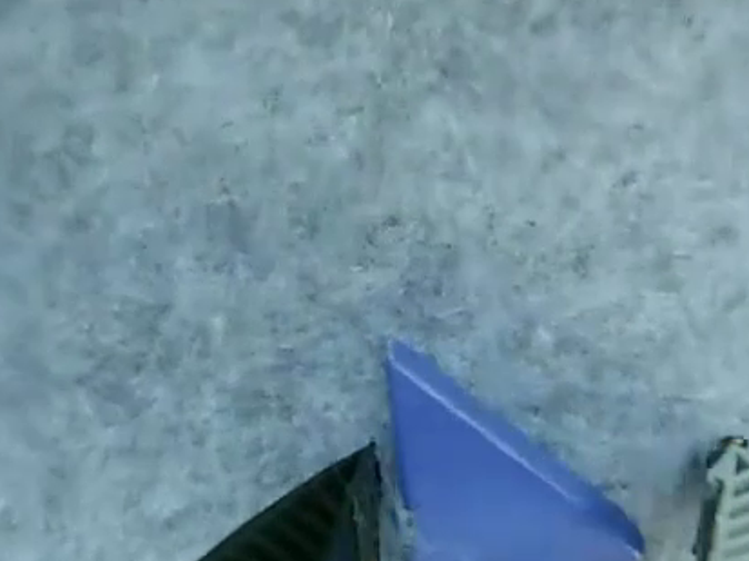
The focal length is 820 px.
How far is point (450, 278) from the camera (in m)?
0.113
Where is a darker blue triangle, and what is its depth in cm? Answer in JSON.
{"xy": [519, 541], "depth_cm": 11.7}
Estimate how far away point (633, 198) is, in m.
0.109
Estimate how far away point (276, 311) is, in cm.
11.5
